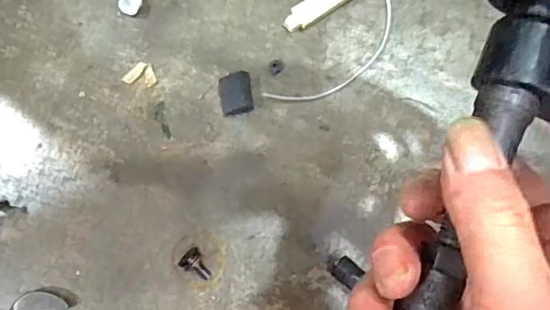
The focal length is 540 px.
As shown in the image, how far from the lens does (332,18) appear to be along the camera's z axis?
0.508 metres

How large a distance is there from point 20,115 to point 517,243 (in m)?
0.447

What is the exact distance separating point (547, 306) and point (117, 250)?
0.373m

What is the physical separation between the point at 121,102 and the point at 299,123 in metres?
0.164

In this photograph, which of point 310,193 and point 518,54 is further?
point 310,193

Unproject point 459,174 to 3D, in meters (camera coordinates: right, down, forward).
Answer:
(0.058, 0.006, 0.174)

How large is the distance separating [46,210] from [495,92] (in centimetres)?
39.0

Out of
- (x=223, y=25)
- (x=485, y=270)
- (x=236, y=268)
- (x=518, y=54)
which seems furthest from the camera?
(x=223, y=25)

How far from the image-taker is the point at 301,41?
0.500m

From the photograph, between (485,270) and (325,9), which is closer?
(485,270)

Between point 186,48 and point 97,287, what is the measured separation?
22.7cm

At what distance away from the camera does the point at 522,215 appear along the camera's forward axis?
165 millimetres

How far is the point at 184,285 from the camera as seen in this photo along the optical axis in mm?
451

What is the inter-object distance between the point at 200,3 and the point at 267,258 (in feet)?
0.807

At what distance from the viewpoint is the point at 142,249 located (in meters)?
0.458

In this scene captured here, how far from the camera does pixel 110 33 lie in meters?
0.498

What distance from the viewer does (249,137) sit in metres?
0.482

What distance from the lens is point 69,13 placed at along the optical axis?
50.2 cm

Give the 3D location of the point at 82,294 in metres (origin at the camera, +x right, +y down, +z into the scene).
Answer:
(-0.163, 0.117, 0.448)

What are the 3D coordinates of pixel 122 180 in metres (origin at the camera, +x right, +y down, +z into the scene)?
(-0.135, 0.023, 0.471)

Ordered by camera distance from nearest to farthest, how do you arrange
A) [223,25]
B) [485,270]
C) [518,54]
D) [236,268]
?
[485,270] → [518,54] → [236,268] → [223,25]

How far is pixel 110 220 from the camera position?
463 millimetres

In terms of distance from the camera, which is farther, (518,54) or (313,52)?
(313,52)
